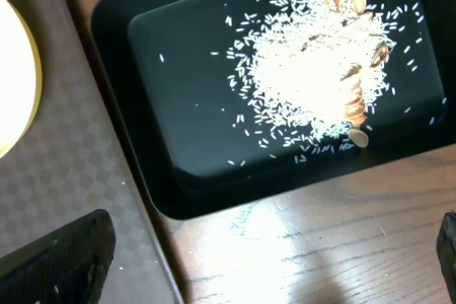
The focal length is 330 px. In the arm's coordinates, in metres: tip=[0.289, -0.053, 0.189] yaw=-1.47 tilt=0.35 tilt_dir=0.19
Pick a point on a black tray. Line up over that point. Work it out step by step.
Black tray: at (158, 26)
Spot straight below the gripper: (279, 140)
Offset right in the picture ≈ -0.108 m
Offset up in the picture ≈ 0.099 m
Picture right, in the arm's axes = (cos(yaw), sin(yaw)) = (cos(-1.47), sin(-1.47)) = (0.101, -0.995)
Picture up, in the arm's axes = (-sin(yaw), cos(yaw)) = (0.995, 0.101)
Move = offset right · picture right + offset up · picture up = -0.108 · (0.101, -0.995) + 0.099 · (0.995, 0.101) = (0.088, 0.117) m
Goal = tip + move = (0.289, -0.053) + (0.088, 0.117) = (0.377, 0.064) m
Length of the move = √(0.088² + 0.117²) = 0.146 m
Lined up to begin with (within 0.02 m)? 0.146 ≥ 0.02, so no
